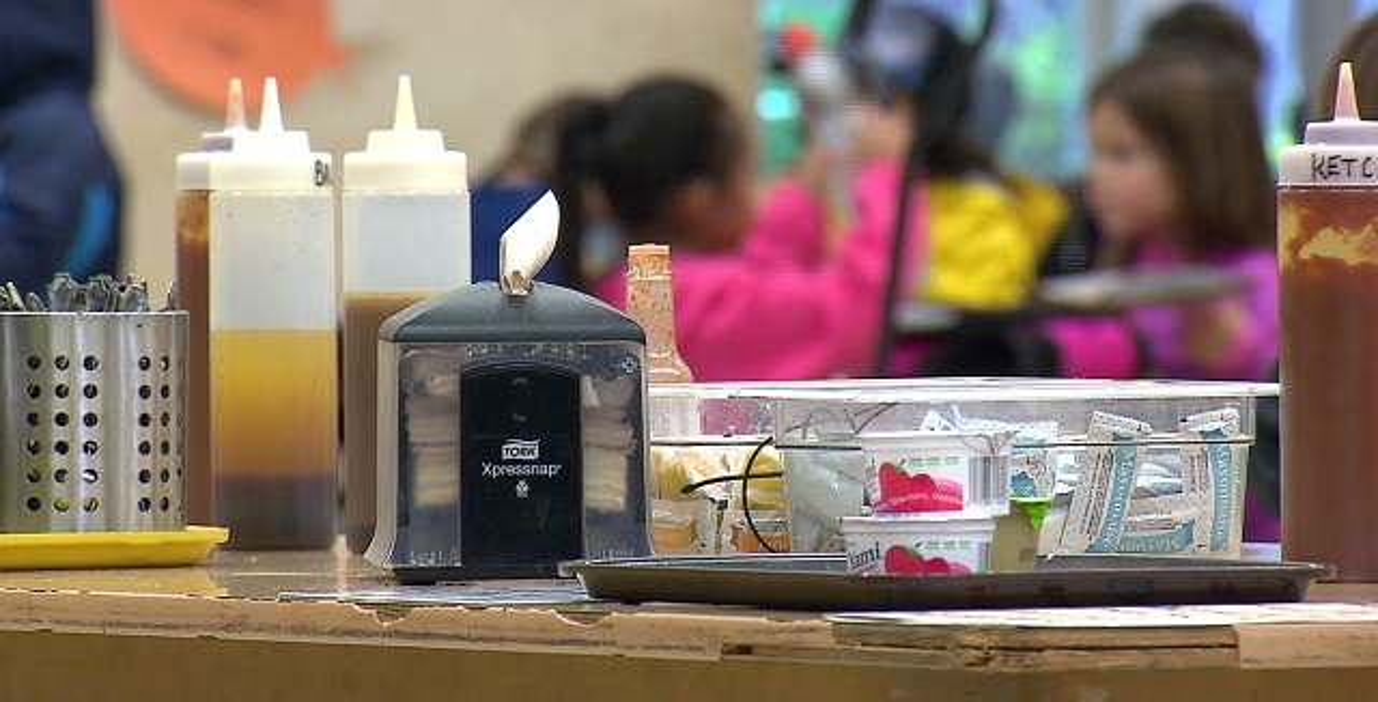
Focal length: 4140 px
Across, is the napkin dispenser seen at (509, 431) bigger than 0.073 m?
Yes.
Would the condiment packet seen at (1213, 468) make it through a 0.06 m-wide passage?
Yes.
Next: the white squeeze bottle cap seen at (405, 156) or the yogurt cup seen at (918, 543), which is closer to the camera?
The yogurt cup is in front.
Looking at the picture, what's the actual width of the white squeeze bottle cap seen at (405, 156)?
My estimate is 0.07 m.
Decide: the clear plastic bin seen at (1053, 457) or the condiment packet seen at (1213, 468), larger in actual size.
The clear plastic bin is physically larger.
